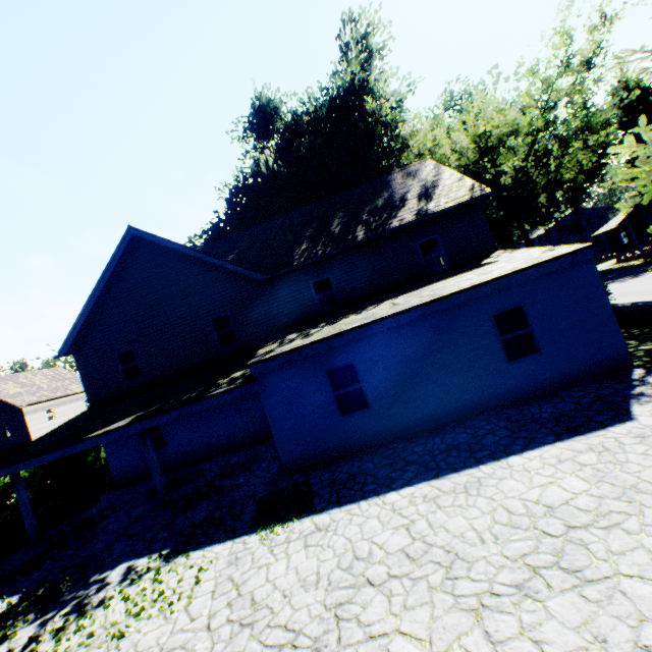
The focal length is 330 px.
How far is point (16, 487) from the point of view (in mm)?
11258

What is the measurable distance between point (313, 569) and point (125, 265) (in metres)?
15.6

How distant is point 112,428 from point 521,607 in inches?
435

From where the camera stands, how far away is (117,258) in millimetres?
15258

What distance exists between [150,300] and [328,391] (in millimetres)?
10760

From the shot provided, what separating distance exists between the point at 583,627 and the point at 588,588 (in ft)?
1.57

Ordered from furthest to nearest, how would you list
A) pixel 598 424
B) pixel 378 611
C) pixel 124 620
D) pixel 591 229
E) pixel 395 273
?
pixel 591 229
pixel 395 273
pixel 598 424
pixel 124 620
pixel 378 611

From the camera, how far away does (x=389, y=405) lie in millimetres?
9523

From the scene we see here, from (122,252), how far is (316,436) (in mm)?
12667

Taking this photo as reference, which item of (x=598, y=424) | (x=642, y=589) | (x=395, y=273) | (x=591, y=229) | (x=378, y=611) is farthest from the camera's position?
(x=591, y=229)

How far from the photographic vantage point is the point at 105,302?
51.7 ft

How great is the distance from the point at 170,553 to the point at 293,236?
1387cm

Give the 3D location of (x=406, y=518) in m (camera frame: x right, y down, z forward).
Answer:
(1.42, 3.36, 5.71)

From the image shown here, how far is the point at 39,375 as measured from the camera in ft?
130

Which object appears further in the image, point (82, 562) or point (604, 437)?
point (82, 562)

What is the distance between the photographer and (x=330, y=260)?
1470 centimetres

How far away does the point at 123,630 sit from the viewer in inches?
212

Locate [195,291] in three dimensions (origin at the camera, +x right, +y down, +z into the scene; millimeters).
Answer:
(-6152, -1604, 15320)

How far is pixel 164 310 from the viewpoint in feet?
50.8

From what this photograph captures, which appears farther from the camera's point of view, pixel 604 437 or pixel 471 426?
pixel 471 426

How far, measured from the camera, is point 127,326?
15.6 metres

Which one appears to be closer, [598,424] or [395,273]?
[598,424]

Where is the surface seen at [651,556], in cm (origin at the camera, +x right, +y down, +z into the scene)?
(359, 254, 359)
